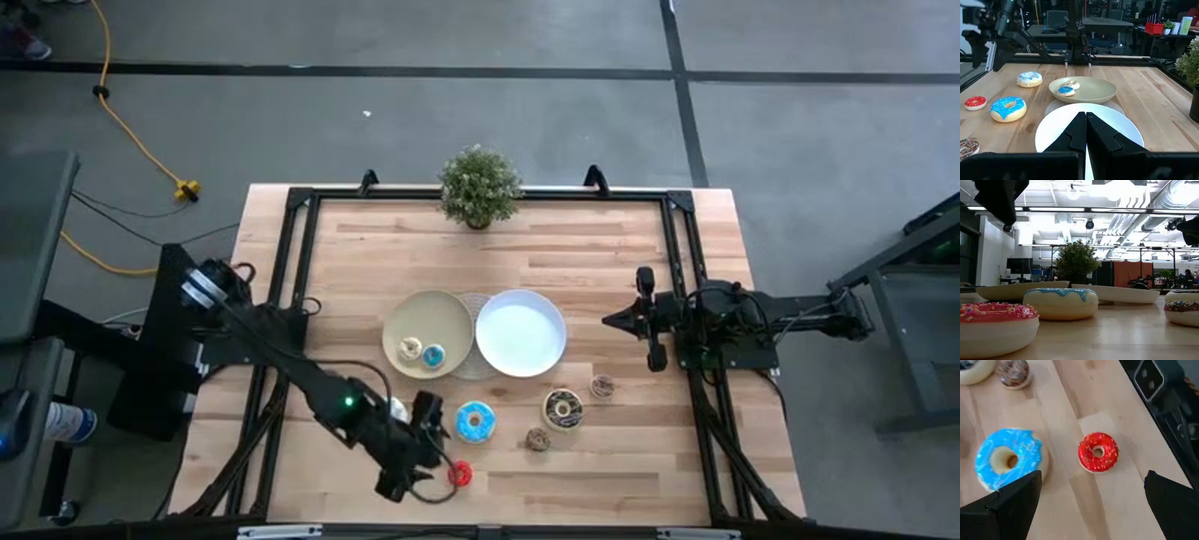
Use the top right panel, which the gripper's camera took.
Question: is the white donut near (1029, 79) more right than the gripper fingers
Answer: no

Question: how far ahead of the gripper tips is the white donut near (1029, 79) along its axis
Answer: 0.408 meters in the pointing direction.

